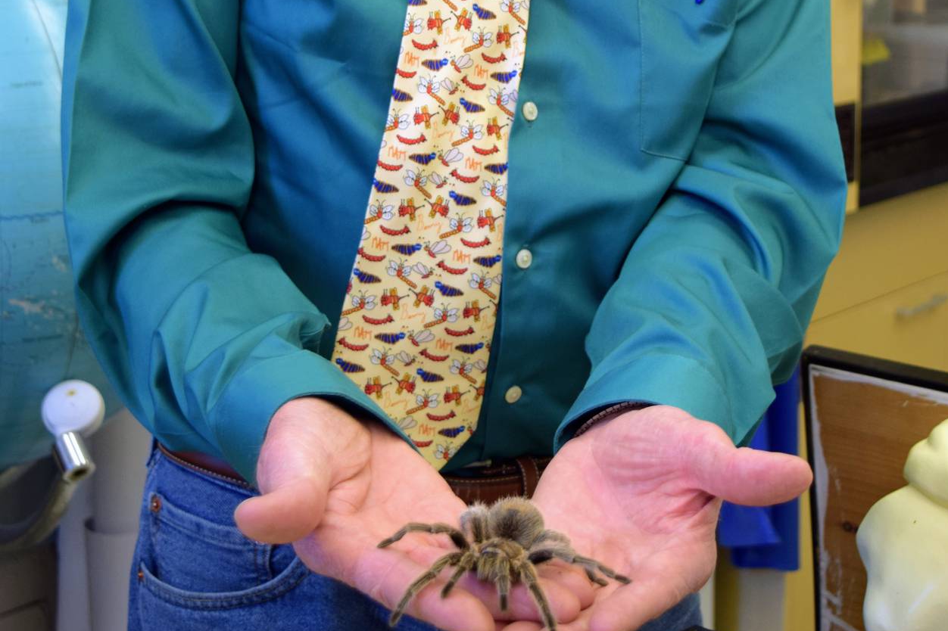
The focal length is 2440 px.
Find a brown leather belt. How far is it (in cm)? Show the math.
Location: (459, 483)
Endpoints: (159, 447), (535, 480)
Size in the image = sqrt((535 - 159)^2 + (480 - 447)^2) = 377 px
Real size ≈ 24.8 cm
Depth = focal length * real size / size in the image = 2440 * 24.8 / 377 = 160.5 cm
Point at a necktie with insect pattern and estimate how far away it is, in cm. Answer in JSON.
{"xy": [451, 137], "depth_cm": 157.4}
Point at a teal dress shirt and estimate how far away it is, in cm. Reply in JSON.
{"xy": [311, 17], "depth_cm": 155.0}
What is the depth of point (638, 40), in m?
1.612
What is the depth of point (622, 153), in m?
1.606
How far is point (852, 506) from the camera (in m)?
1.629
